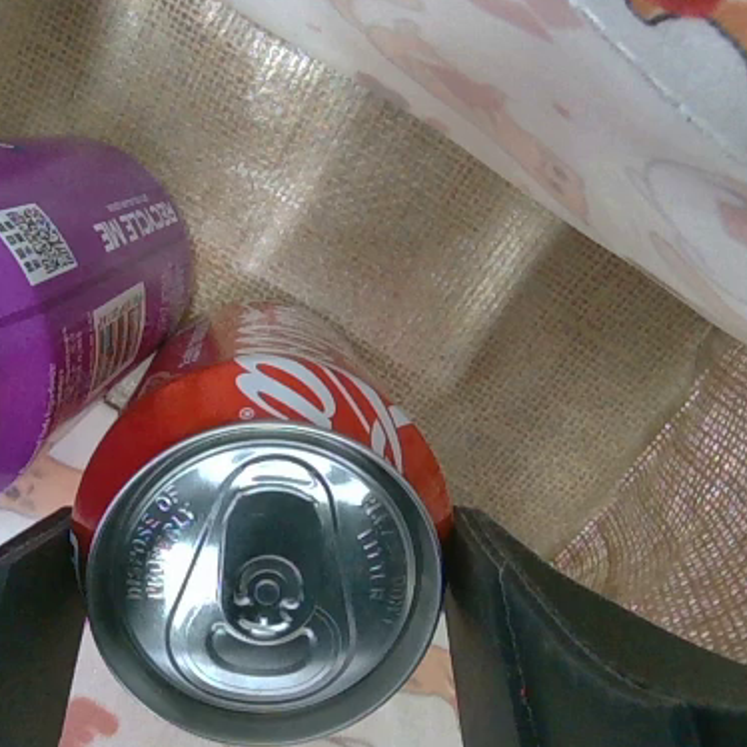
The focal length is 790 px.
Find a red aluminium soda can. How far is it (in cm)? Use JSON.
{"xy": [264, 512], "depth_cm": 11.8}
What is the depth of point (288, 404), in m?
0.122
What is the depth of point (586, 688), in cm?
7.1
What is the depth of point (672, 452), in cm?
20.6
